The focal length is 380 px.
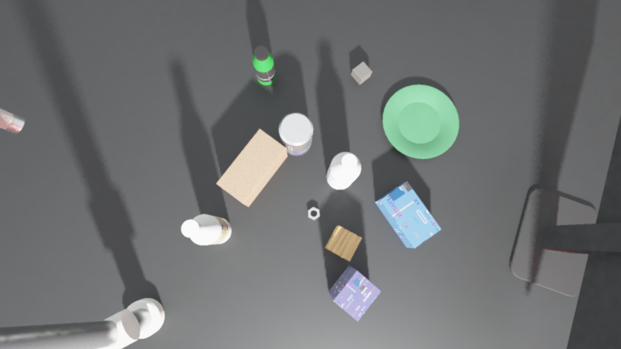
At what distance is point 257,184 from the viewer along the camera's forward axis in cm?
81.8

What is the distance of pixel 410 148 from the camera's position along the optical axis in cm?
92.1

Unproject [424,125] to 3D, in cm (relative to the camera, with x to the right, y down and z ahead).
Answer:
(28.1, -12.0, 94.0)

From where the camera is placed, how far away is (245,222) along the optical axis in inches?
35.21

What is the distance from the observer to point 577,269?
2.910 ft

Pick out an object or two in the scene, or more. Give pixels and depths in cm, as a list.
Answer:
- monitor (569,268): 88.7 cm
- bottle (207,230): 71.6 cm
- block (343,243): 83.6 cm

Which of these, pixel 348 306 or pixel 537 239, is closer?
pixel 348 306

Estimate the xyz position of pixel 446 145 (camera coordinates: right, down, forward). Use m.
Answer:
(0.327, -0.070, 0.922)

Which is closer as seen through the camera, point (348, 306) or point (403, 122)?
point (348, 306)

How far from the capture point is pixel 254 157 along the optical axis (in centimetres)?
82.7

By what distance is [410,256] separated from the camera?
0.892m

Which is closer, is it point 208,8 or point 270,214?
point 270,214

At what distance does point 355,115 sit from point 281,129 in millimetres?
218

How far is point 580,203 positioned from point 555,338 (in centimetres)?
32.0

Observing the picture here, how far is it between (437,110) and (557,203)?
0.359m

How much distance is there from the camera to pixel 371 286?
2.474 ft

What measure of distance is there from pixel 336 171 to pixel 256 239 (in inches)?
10.46

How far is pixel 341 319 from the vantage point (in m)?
0.865
